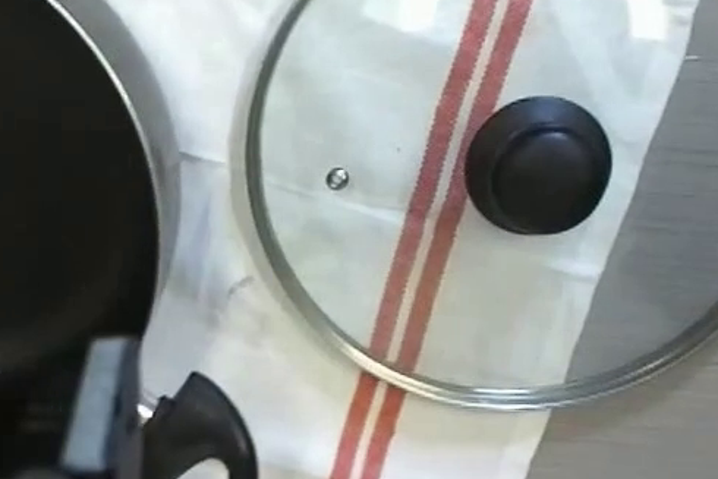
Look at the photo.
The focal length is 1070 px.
Which direction must the dark knob be moved, horizontally, to be centred in the photograph?
a) right b) left
b) left
Do you think the dark knob is narrow enough for the gripper fingers if they open to 3 cm?
a) Yes b) No
b) No
